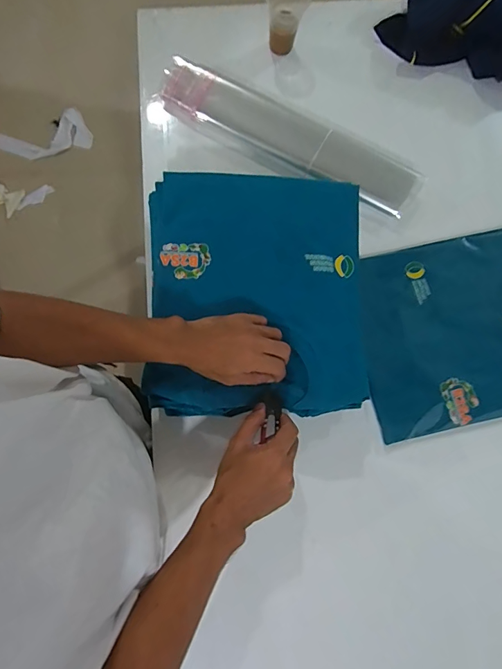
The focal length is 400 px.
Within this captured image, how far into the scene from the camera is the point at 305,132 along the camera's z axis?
0.634 meters

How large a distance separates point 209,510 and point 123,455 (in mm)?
114

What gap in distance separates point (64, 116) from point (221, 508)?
5.780ft

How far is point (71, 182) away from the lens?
1.602 m

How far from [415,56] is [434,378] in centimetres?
57.0

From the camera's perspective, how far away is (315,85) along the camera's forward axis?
27.46 inches

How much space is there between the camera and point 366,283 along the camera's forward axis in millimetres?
621

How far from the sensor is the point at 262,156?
2.153ft

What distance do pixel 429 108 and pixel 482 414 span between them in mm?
525

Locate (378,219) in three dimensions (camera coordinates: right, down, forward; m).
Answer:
(0.204, -0.186, 0.640)

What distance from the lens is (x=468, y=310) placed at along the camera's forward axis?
0.636 metres

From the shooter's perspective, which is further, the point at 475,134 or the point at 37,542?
the point at 475,134

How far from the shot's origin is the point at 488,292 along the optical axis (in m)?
0.644

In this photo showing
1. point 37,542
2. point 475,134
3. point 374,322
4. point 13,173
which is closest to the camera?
point 37,542

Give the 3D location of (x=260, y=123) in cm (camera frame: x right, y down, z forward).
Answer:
(1.5, -35.2, 64.6)

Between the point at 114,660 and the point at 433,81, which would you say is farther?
the point at 433,81

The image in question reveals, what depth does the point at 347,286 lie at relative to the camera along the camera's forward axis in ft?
2.007

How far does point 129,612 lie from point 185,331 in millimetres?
288

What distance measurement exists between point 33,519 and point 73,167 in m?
1.661

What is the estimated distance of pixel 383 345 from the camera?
2.009ft

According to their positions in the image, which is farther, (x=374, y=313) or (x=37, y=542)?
(x=374, y=313)

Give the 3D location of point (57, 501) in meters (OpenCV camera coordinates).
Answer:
(-0.155, 0.133, 0.315)

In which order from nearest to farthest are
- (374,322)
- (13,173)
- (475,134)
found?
(374,322) < (475,134) < (13,173)
